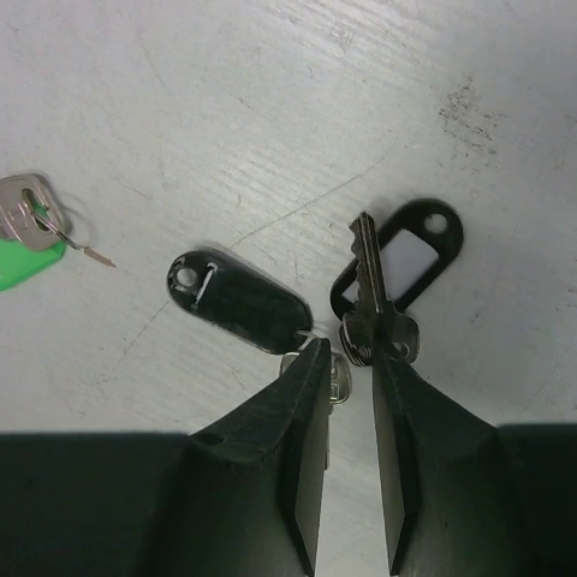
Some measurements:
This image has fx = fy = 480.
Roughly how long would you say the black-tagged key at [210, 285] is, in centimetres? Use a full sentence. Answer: The longest visible dimension of the black-tagged key at [210, 285] is 4.8 cm.
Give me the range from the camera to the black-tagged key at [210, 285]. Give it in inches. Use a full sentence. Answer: Measured from the camera, the black-tagged key at [210, 285] is 6.0 in away.
